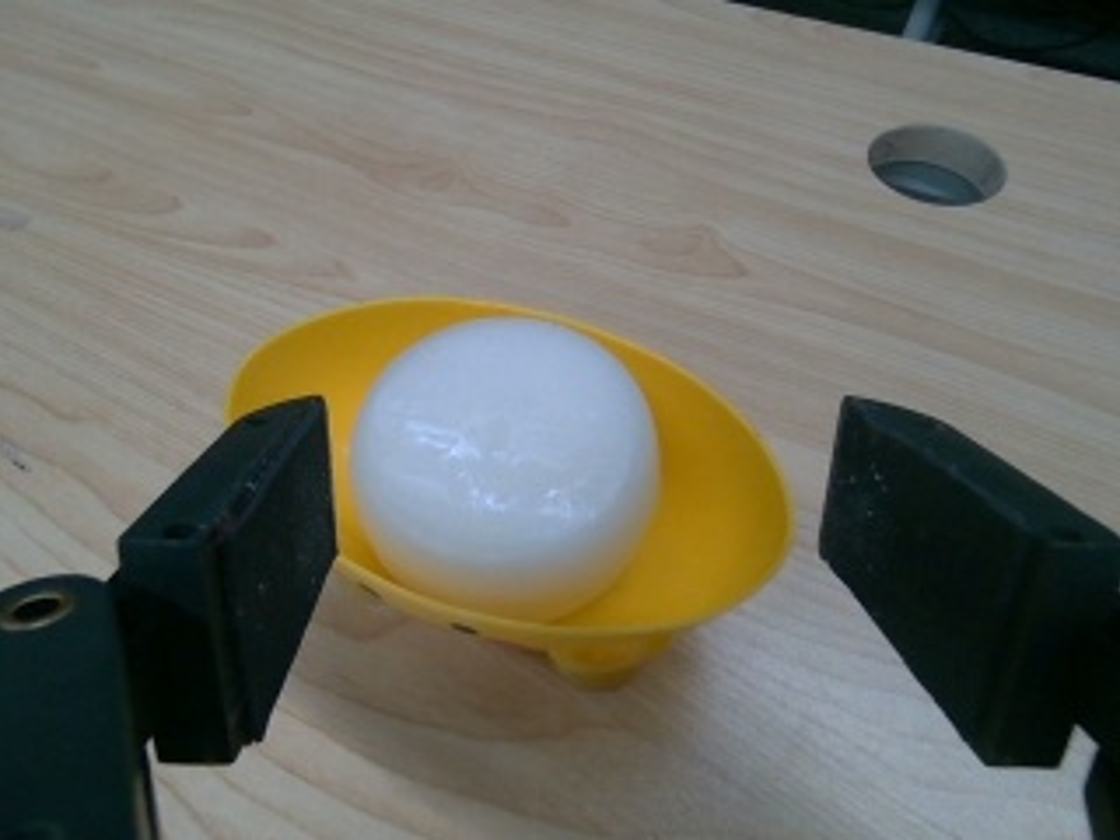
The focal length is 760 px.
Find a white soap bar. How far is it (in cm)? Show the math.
Position in the image: (505, 435)
Edge pixels: (351, 469), (656, 469)
Size in the image = 656 - 351 = 305 px
Actual size: about 6.2 cm
Distance = focal length * actual size / size in the image = 760 * 6.2 / 305 = 15.4 cm
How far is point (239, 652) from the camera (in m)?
0.07
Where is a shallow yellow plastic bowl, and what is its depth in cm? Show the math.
Position in the image: (715, 540)
Edge pixels: (241, 364), (763, 577)
Size in the image = sqrt((763 - 241)^2 + (577 - 364)^2) = 564 px
Actual size: about 12.5 cm
Distance = focal length * actual size / size in the image = 760 * 12.5 / 564 = 16.8 cm
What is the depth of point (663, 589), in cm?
16.4
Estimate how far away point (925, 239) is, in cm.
27.0
